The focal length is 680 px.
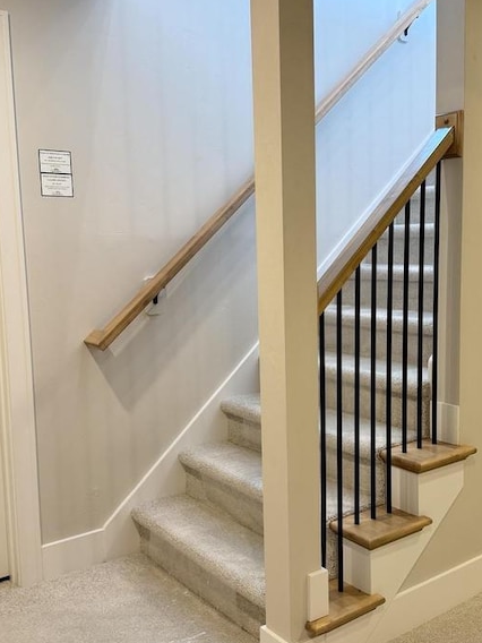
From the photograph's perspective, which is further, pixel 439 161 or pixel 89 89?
pixel 89 89

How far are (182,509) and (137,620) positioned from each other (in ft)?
1.73

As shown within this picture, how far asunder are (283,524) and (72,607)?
0.96 meters

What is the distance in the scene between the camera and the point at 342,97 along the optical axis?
3.38 m

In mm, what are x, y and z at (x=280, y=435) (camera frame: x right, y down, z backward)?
(107, 310, -1843)

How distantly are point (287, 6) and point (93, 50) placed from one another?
1.08 metres

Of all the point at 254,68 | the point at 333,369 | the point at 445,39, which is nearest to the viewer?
the point at 254,68

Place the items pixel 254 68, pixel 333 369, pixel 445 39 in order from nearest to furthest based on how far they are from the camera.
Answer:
pixel 254 68 → pixel 445 39 → pixel 333 369

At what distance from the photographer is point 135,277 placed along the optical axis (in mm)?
2686

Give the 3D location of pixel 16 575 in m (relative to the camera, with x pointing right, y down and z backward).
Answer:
(-0.82, 0.94, -2.52)

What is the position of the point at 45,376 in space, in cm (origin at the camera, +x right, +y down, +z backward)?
(-71, 20, -252)

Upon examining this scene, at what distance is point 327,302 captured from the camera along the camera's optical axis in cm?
188

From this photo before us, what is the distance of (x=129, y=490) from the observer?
2751 mm

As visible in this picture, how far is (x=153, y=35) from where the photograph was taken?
267cm

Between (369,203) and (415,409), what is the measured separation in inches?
59.8

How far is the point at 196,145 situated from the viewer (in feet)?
9.22

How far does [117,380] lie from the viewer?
2687 mm

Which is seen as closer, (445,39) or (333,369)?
(445,39)

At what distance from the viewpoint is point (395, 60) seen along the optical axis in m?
3.61

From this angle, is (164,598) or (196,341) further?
(196,341)

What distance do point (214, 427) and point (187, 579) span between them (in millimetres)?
695

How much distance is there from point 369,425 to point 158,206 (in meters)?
1.19

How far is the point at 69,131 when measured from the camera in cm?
250
